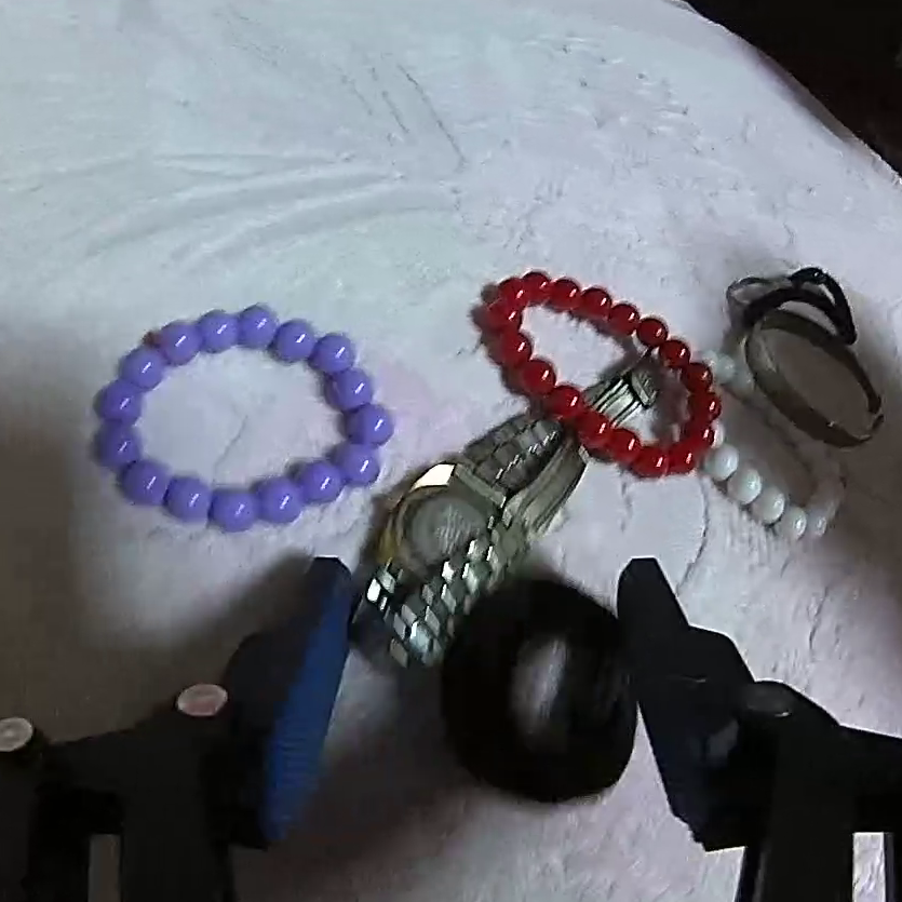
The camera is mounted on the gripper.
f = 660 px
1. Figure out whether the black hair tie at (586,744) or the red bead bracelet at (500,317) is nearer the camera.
The black hair tie
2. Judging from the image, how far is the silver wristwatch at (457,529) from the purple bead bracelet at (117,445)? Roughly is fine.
3 in
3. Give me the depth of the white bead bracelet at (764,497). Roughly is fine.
7 in
